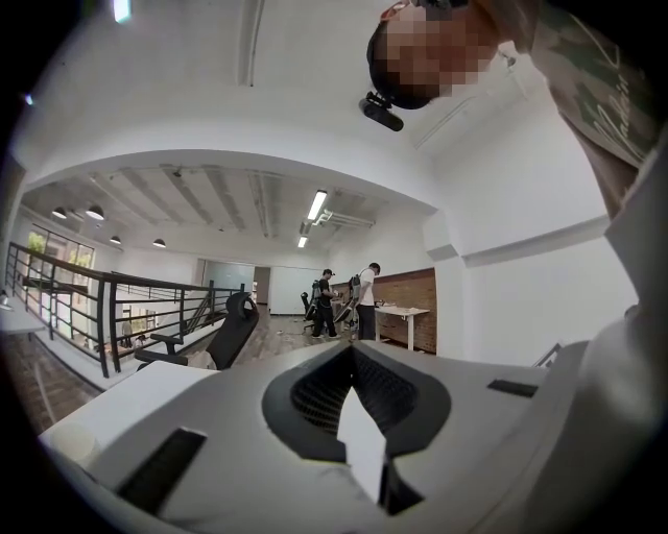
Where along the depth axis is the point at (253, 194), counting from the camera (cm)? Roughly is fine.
~308 centimeters
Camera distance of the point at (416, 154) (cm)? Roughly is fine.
~180 centimeters
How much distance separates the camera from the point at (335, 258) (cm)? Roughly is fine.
~540 centimeters
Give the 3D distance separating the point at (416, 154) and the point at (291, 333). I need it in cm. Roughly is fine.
~406 centimeters
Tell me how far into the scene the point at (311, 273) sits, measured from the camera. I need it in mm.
~5502 millimeters
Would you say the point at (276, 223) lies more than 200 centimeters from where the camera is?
Yes
